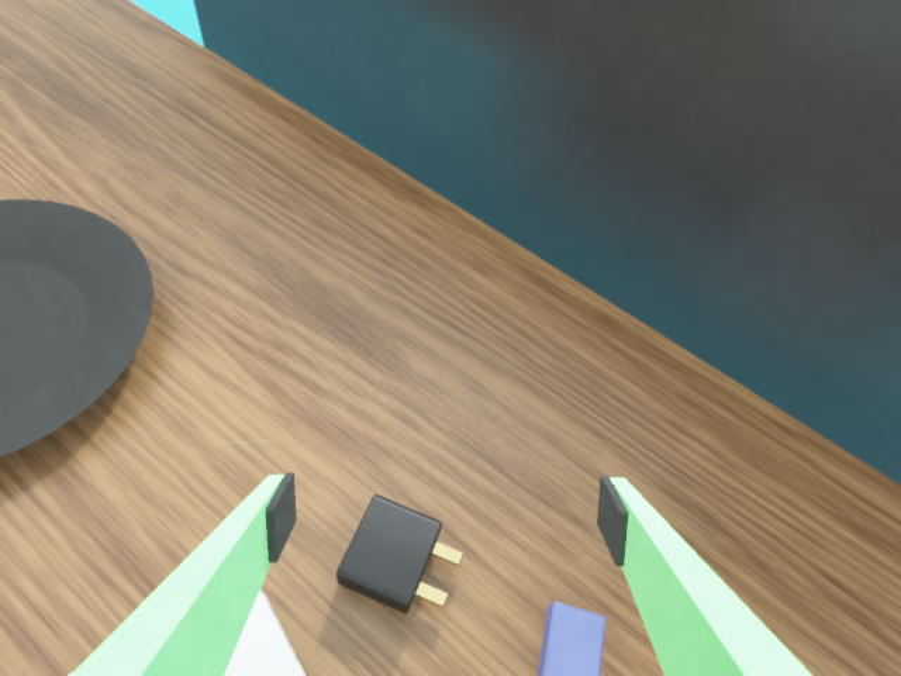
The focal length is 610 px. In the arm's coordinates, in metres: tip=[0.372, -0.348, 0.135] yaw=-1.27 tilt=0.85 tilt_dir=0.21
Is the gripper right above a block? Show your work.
Block: at (572, 642)
Where the gripper would land, going straight down: (401, 657)
Offset right in the picture: about 0.083 m
Offset up in the picture: about 0.006 m
Picture right, in the arm's axes = (cos(yaw), sin(yaw)) = (cos(-1.27), sin(-1.27)) = (0.296, -0.955)
Picture up, in the arm's axes = (-sin(yaw), cos(yaw)) = (0.955, 0.296)
Move = offset right * picture right + offset up * picture up = 0.083 * (0.296, -0.955) + 0.006 * (0.955, 0.296) = (0.030, -0.077) m
Target = tip + move = (0.372, -0.348) + (0.030, -0.077) = (0.402, -0.425) m
Distance to move = sqrt(0.030^2 + (-0.077)^2) = 0.083 m
Lined up (within 0.02 m)? 0.083 >= 0.02, so no
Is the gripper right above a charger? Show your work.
Charger: at (394, 555)
Where the gripper would land, going straight down: (401, 657)
Offset right in the picture: about -0.007 m
Offset up in the picture: about 0.043 m
Picture right, in the arm's axes = (cos(yaw), sin(yaw)) = (cos(-1.27), sin(-1.27)) = (0.296, -0.955)
Picture up, in the arm's axes = (-sin(yaw), cos(yaw)) = (0.955, 0.296)
Move = offset right * picture right + offset up * picture up = -0.007 * (0.296, -0.955) + 0.043 * (0.955, 0.296) = (0.039, 0.019) m
Target = tip + move = (0.372, -0.348) + (0.039, 0.019) = (0.411, -0.329) m
Distance to move = sqrt(0.039^2 + 0.019^2) = 0.043 m
Lined up (within 0.02 m)? 0.043 >= 0.02, so no
